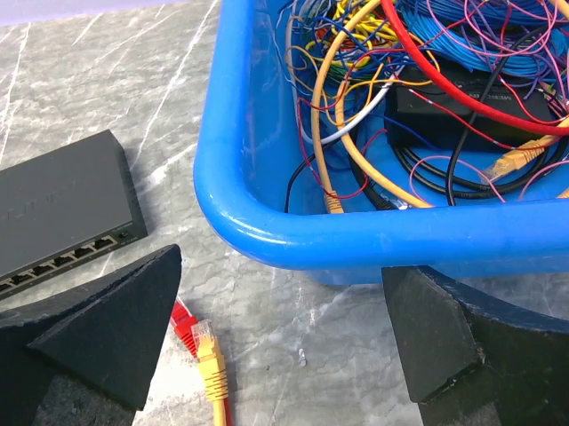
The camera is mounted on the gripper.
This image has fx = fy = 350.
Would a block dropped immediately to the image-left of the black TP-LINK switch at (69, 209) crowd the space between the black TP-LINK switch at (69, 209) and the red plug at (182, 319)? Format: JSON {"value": "no"}
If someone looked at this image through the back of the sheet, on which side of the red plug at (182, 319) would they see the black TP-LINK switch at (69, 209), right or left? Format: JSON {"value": "right"}
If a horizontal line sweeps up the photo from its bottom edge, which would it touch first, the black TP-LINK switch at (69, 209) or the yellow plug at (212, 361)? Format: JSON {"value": "the yellow plug"}
